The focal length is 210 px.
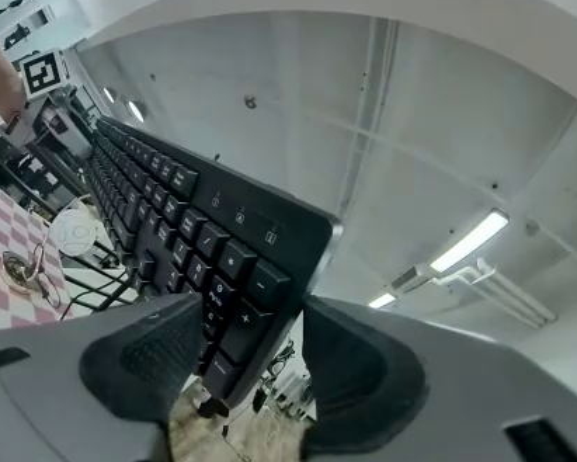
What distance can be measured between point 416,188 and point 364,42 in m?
1.871

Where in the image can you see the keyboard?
(176, 219)

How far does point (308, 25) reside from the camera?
5.525 feet

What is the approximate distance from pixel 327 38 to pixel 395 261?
394.8 centimetres

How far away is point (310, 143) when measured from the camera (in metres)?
3.220

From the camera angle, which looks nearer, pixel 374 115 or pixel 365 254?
pixel 374 115

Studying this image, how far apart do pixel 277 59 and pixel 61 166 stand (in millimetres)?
2742

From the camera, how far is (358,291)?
6236 mm

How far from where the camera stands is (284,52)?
212.4 cm

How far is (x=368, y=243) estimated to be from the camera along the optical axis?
14.226 feet

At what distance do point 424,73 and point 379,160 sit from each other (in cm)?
124.3

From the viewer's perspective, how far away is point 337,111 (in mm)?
2471

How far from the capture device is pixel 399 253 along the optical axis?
3872mm

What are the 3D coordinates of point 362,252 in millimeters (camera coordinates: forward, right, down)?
(4716, 1637, 483)

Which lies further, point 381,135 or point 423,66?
point 381,135

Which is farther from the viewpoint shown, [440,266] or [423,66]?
[440,266]

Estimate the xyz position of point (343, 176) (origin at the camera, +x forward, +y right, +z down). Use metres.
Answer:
(3.349, 0.899, -0.860)

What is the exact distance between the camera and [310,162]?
358.9cm
